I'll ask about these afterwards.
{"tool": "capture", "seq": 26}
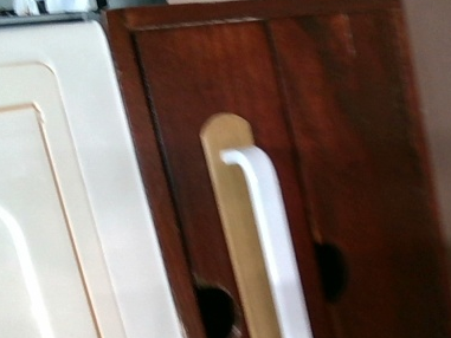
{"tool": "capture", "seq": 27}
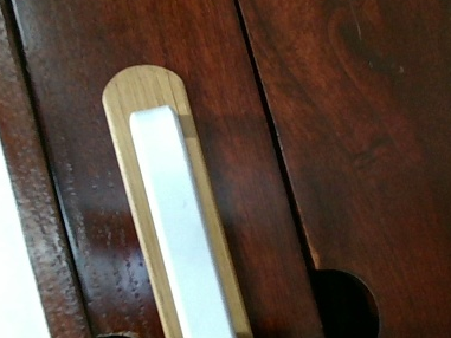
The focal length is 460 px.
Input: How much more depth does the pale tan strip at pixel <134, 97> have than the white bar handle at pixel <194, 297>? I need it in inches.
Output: 1.4 inches
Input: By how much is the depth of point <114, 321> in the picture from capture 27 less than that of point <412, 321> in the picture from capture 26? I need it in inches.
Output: 6.0 inches
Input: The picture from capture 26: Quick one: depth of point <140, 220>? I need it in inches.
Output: 9.6 inches
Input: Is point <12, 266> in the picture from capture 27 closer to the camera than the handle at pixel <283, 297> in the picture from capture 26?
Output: yep
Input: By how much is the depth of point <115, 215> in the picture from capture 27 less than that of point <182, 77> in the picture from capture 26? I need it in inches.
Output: 3.4 inches
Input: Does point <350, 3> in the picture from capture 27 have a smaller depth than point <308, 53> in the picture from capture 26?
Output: yep
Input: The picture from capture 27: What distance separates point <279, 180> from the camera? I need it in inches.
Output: 6.8 inches
